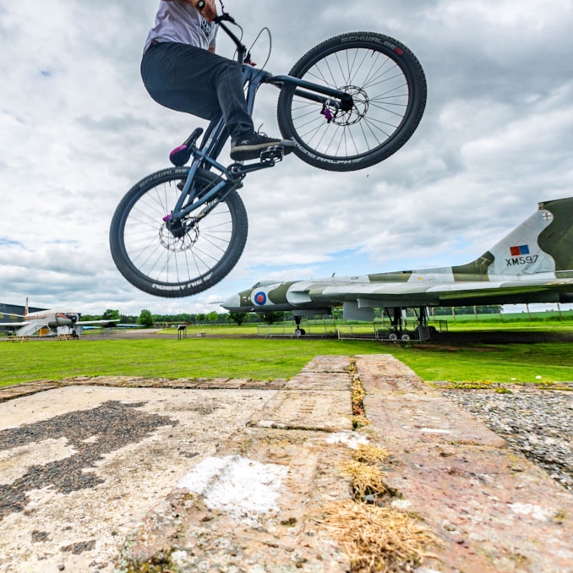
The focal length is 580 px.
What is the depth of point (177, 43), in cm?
278.8
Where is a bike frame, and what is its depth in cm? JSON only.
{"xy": [217, 140], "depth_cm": 304.8}
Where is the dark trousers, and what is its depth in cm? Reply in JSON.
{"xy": [198, 84], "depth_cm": 292.8}
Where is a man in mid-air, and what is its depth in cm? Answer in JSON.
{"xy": [194, 46], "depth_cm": 279.9}
